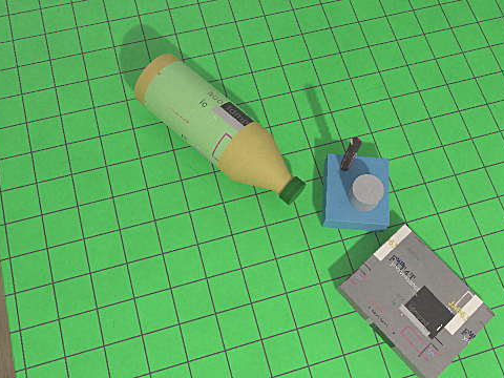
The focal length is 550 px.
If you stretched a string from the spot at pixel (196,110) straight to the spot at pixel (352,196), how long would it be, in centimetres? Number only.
18.8
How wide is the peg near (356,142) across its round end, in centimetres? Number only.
1.1
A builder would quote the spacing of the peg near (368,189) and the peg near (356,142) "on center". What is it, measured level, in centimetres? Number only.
4.0
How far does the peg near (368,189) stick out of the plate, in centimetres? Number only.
2.6
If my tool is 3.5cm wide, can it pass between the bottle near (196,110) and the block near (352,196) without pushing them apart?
No.
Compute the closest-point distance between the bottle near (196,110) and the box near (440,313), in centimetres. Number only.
9.8
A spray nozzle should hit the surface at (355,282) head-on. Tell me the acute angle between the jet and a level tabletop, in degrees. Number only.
90
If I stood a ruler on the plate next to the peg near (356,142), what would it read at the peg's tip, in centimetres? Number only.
6.4
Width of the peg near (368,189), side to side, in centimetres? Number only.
3.3
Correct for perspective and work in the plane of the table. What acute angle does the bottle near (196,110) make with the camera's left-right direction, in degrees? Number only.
42
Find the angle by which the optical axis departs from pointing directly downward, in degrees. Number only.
20
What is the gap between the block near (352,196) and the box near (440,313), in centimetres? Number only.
1.0
